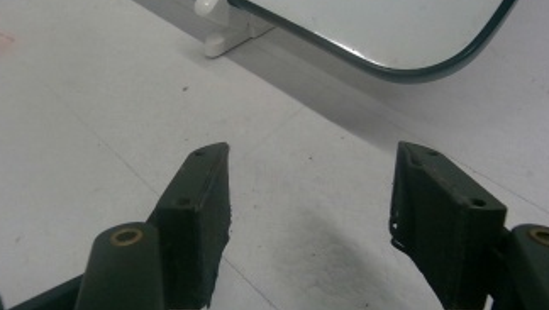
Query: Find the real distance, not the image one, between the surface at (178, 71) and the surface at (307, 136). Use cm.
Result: 7.7
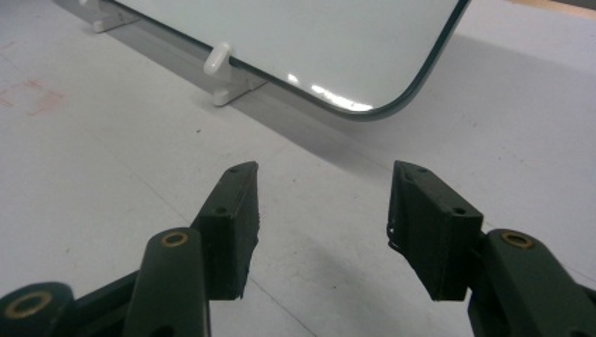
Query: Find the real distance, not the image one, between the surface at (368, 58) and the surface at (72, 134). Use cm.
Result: 18.5
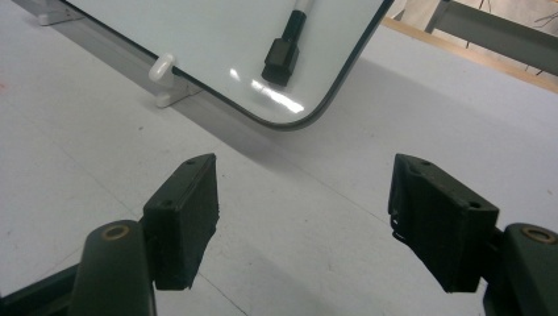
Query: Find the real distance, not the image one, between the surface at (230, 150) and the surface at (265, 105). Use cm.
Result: 4.2
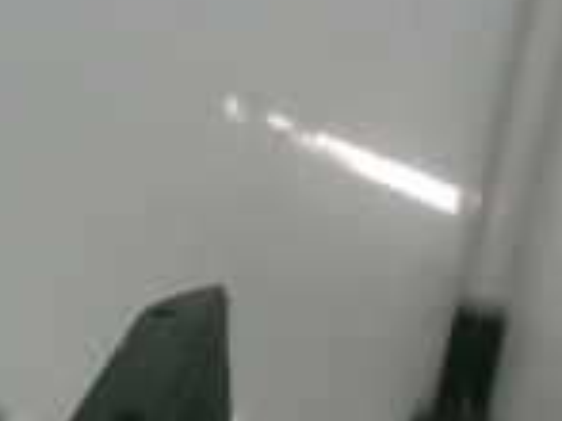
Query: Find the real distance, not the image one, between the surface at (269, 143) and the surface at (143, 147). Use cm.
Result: 3.2
